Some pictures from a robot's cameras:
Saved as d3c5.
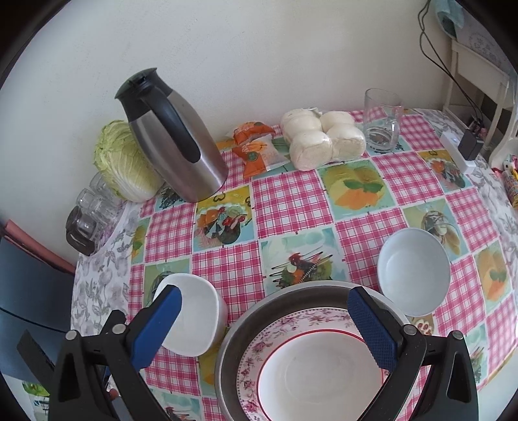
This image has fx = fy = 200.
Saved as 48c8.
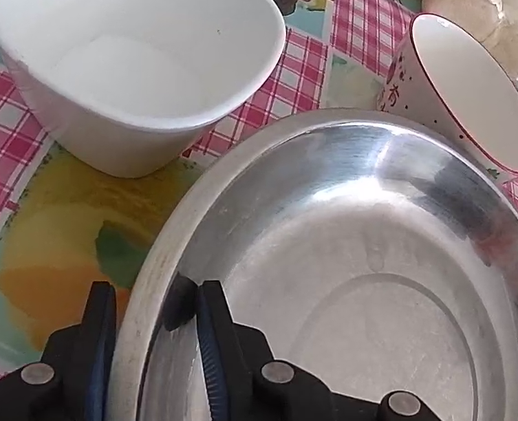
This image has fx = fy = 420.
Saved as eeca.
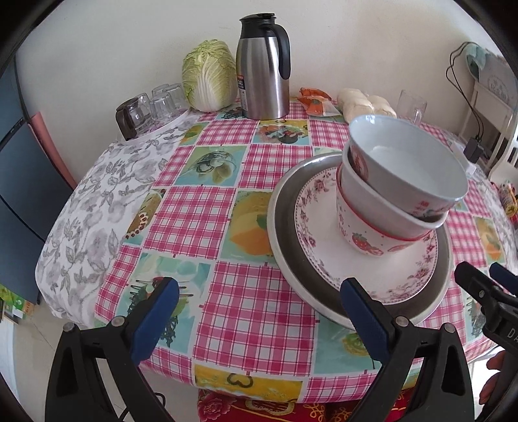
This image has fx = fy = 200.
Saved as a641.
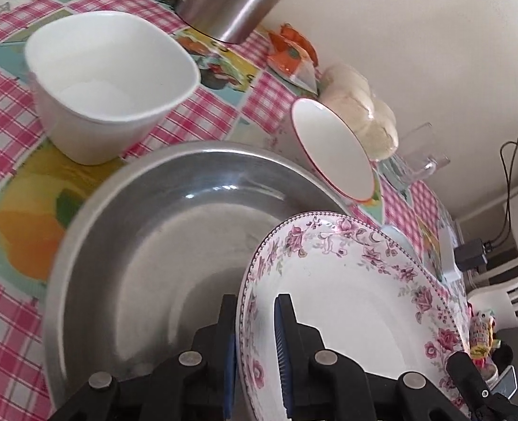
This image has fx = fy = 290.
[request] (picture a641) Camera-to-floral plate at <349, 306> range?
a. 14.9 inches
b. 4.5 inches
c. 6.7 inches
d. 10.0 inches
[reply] c
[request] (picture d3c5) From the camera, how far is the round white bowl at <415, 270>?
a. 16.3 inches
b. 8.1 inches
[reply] b
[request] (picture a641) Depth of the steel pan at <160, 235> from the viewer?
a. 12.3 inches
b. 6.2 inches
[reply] b
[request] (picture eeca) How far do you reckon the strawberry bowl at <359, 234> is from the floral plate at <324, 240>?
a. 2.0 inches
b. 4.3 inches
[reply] a
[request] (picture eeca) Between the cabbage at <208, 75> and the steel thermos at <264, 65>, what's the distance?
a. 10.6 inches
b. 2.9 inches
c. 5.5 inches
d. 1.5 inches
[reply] c
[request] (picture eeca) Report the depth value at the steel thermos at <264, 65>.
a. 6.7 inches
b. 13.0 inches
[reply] b
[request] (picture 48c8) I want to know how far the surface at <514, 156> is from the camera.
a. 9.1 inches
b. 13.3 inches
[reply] a
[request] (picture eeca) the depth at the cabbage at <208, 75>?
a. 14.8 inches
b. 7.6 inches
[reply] a
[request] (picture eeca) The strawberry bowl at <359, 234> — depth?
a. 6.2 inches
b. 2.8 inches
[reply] a
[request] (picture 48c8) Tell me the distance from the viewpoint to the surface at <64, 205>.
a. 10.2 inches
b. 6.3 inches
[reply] b
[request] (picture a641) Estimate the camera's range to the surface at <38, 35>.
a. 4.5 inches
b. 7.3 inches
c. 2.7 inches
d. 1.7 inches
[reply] a
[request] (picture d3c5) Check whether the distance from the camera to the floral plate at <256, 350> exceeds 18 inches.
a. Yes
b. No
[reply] b
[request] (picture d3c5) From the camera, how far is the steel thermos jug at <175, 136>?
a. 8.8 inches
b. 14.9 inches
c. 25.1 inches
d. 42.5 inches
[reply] a
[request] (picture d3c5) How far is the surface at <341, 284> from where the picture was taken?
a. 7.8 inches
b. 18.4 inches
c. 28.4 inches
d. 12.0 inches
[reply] a
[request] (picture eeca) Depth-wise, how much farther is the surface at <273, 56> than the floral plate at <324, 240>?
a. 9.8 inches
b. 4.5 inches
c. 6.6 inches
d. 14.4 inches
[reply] b
